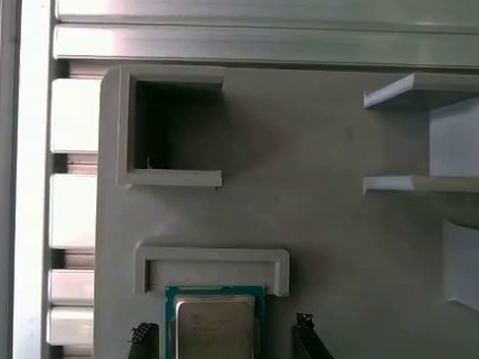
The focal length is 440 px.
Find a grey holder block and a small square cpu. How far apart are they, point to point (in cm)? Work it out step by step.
Grey holder block: pixel (467, 107), depth ~ 15.5 cm
Small square cpu: pixel (214, 323), depth ~ 16.2 cm
Gap in the image plane ~ 12.0 cm
Depth gap = 16.2 - 15.5 = 0.7 cm
Total distance = sqrt(gap in the image plane**2 + depth gap**2) = sqrt(12.0**2 + 0.7**2) = 12.0 cm
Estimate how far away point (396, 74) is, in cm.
18.1
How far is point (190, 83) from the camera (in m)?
0.145
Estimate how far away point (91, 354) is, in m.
0.182
